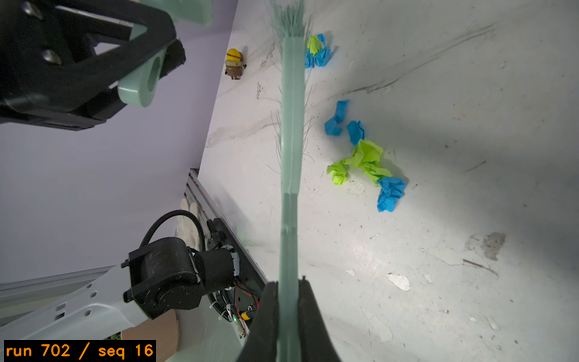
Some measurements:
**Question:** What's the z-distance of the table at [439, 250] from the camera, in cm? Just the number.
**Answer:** 15.8

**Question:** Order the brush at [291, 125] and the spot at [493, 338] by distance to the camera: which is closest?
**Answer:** brush at [291, 125]

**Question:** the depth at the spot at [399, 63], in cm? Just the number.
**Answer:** 19.0

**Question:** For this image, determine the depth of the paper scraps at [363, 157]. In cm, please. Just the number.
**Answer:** 18.7

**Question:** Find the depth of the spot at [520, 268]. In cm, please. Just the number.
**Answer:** 12.8

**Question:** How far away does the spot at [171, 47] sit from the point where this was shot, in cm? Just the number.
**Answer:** 15.3

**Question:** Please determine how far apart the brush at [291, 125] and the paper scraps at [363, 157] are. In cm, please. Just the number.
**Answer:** 11.9

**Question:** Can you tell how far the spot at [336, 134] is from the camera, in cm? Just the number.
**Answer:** 23.2

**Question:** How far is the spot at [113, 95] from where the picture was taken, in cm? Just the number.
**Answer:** 14.8

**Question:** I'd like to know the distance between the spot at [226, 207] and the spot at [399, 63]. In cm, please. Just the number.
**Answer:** 35.0

